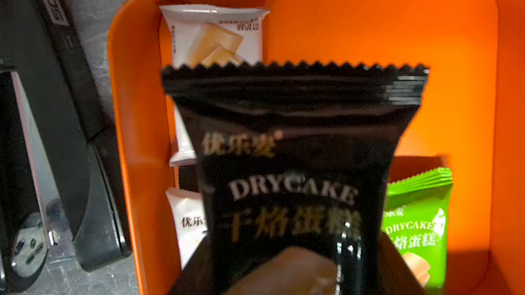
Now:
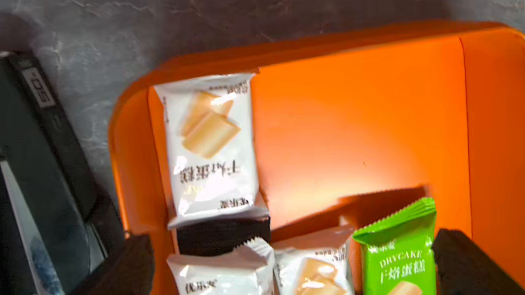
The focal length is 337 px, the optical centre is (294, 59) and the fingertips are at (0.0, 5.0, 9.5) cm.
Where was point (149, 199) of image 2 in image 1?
[152, 130]
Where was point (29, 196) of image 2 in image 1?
[36, 109]
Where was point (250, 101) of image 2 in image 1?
[261, 40]
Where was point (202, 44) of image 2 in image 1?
out of view
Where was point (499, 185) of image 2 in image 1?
out of view
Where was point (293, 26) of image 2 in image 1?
out of view
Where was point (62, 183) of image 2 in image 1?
[68, 102]
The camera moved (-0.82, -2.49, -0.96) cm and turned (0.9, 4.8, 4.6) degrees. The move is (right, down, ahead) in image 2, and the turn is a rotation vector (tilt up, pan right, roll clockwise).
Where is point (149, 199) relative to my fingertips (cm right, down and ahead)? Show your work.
In image 1: (152, 130)
Lens distortion: small, but non-square pixels can throw off triangulation
Estimated depth ≈ 15.9 cm
Right of the camera ≈ -6.9 cm
Down from the camera ≈ 6.2 cm
Offset = (right, down, depth) - fingertips = (-6.9, 6.2, 15.9) - (0.0, 5.0, 9.5) = (-6.9, 1.2, 6.4) cm
Would closing now pinch that exact spot? no
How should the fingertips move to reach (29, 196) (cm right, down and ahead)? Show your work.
In image 1: (36, 109)
Lens distortion: small, but non-square pixels can throw off triangulation
Estimated depth ≈ 15.5 cm
Right of the camera ≈ -12.2 cm
Down from the camera ≈ 6.0 cm
Offset = (right, down, depth) - fingertips = (-12.2, 6.0, 15.5) - (0.0, 5.0, 9.5) = (-12.2, 1.0, 6.0) cm
Would closing now pinch that exact spot? no
